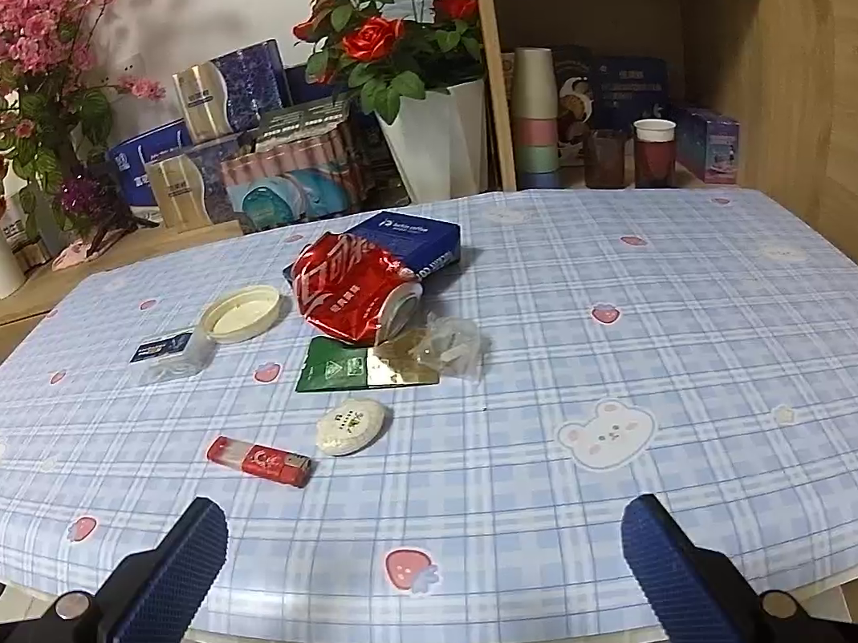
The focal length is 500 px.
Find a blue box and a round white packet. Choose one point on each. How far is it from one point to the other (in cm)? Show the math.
Blue box: at (410, 241), depth: about 49.0 cm
Round white packet: at (351, 426), depth: about 32.9 cm
Offset across the image: about 16.9 cm
Depth offset = 49.0 - 32.9 = 16.1 cm
Total distance = sqrt(offset across the image^2 + depth offset^2) = sqrt(16.9^2 + 16.1^2) = 23.3 cm
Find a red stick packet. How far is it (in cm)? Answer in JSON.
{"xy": [260, 460], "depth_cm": 32.0}
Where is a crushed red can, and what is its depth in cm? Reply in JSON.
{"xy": [353, 293], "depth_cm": 41.4}
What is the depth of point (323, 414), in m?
0.365
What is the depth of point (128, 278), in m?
0.701
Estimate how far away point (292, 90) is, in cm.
83.0
